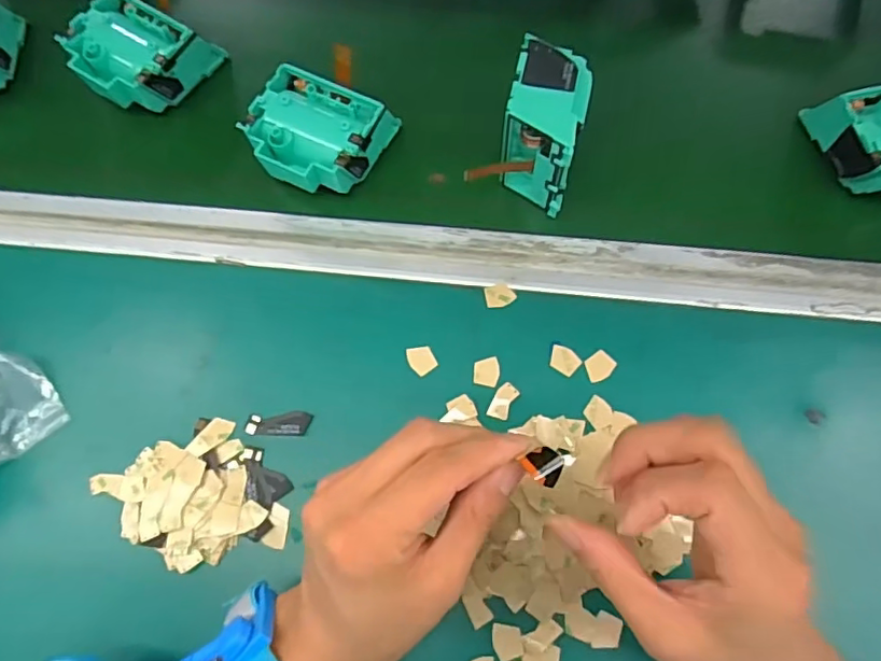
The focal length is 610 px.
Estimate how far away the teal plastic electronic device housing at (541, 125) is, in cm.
36.3
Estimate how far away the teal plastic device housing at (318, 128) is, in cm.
39.2
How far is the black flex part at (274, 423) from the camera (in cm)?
34.7
